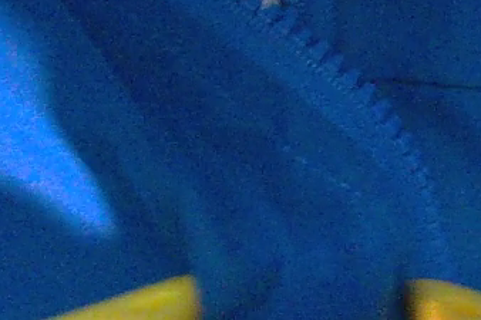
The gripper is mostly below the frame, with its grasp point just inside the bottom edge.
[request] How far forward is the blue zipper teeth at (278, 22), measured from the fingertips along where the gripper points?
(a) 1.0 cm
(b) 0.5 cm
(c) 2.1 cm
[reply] (c)
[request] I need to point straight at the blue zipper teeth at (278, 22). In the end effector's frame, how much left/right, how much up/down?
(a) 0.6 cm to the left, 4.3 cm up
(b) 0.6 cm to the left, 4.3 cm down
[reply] (a)
